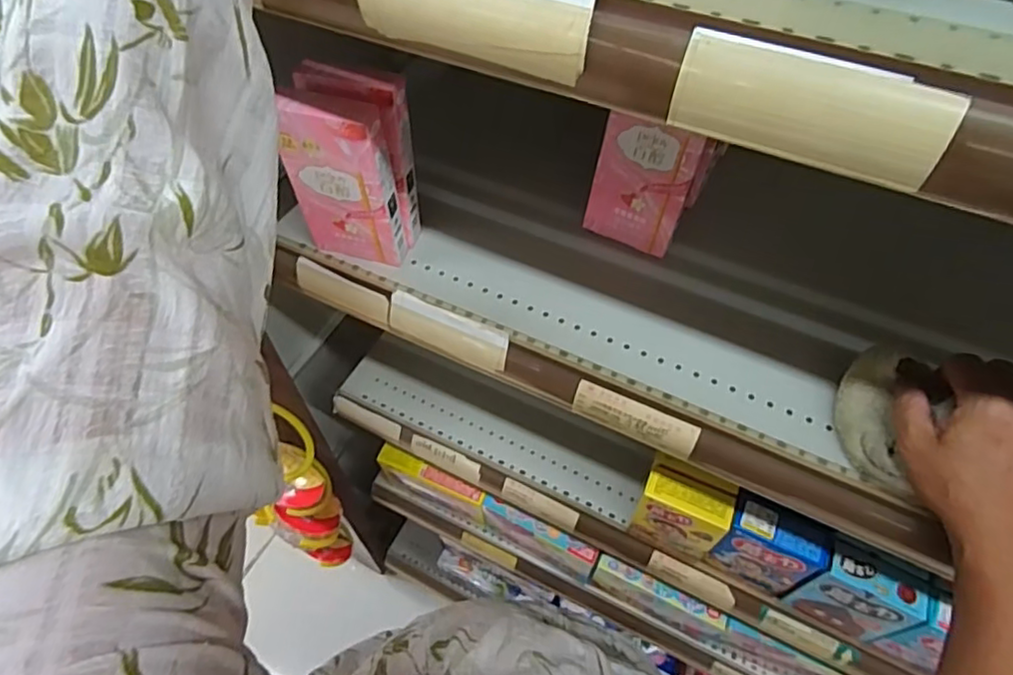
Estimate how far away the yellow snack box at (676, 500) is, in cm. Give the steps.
Opposite edges: (642, 492), (731, 529)
Physical span ≈ 10.4 cm
Apparent span = sqrt((731 - 642)^2 + (529 - 492)^2) = 96 px
Focal length ≈ 600 px
Distance from the camera = focal length * physical span / apparent span = 600 * 10.4 / 96 = 65.0 cm
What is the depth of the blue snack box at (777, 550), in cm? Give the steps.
Opposite edges: (732, 521), (828, 569)
Physical span ≈ 11.2 cm
Apparent span = sqrt((828 - 732)^2 + (569 - 521)^2) = 107 px
Distance from the camera = focal length * physical span / apparent span = 600 * 11.2 / 107 = 62.8 cm
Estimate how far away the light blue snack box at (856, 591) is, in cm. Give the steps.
Opposite edges: (782, 601), (930, 599)
Physical span ≈ 14.7 cm
Apparent span = sqrt((930 - 782)^2 + (601 - 599)^2) = 148 px
Distance from the camera = focal length * physical span / apparent span = 600 * 14.7 / 148 = 59.6 cm
